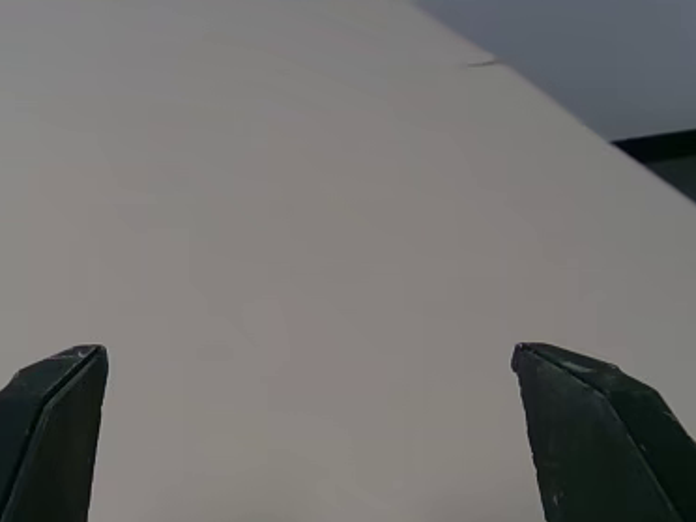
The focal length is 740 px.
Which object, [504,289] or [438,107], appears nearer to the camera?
[504,289]

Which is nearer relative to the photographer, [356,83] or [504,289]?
[504,289]

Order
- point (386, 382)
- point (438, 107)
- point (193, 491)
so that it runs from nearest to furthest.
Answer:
point (193, 491), point (386, 382), point (438, 107)

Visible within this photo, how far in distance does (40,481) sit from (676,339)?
260mm

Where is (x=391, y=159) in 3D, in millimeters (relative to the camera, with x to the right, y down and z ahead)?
(21, -51, 391)

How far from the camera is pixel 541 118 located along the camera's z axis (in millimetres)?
450

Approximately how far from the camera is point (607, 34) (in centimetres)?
125.0

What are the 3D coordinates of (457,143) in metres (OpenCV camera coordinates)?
(0.058, -0.063, 0.414)

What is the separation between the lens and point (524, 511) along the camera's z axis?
214 millimetres

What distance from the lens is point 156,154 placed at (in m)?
0.378

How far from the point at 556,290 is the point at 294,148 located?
15.8cm

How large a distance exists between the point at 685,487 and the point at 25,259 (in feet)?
0.886

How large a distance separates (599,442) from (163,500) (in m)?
0.141

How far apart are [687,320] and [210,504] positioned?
0.661 ft

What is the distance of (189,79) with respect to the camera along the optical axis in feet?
1.519

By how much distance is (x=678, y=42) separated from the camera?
4.343 feet

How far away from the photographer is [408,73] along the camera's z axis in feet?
1.620

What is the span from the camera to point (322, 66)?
495 mm

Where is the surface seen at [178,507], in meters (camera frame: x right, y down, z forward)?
(-0.048, 0.070, 0.200)

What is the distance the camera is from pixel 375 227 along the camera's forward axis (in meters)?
0.336

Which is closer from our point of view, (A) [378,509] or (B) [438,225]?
(A) [378,509]

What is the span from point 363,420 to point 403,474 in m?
0.024

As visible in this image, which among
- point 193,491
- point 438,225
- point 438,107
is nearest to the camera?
point 193,491
